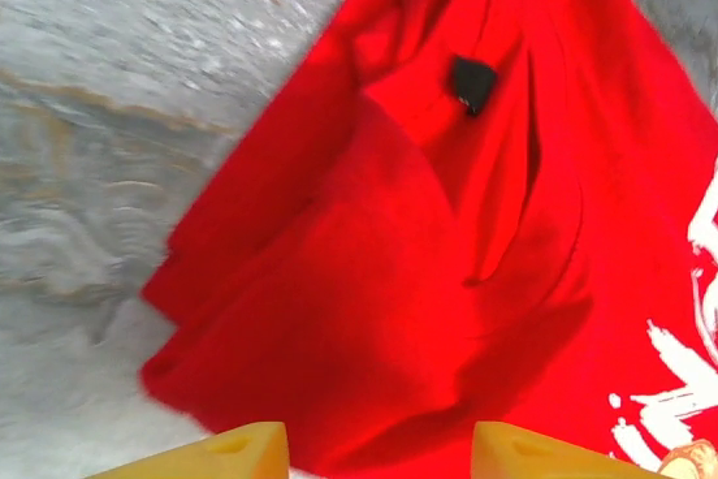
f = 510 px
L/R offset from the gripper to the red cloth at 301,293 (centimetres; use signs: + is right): -2.1
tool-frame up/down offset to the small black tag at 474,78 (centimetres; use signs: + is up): +5.3
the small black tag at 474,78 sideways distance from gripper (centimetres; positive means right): +3.0
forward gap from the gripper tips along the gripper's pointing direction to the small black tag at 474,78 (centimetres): 10.2
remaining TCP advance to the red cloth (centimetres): 5.0
